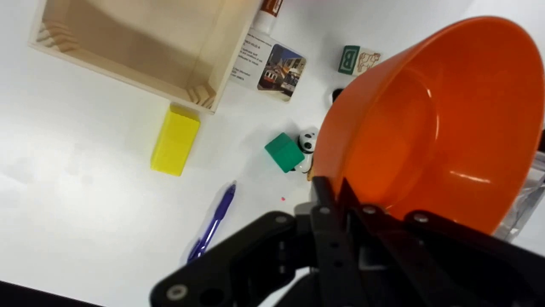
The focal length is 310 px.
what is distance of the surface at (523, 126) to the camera 7.4in.
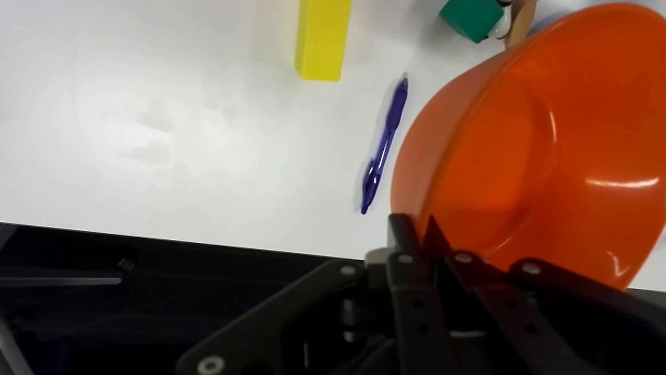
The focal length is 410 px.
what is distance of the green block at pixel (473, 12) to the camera 12.0in.
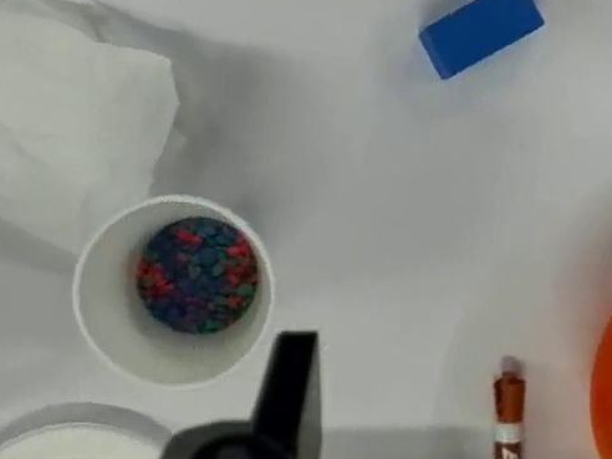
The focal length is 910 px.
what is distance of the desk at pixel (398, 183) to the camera 20.5in.
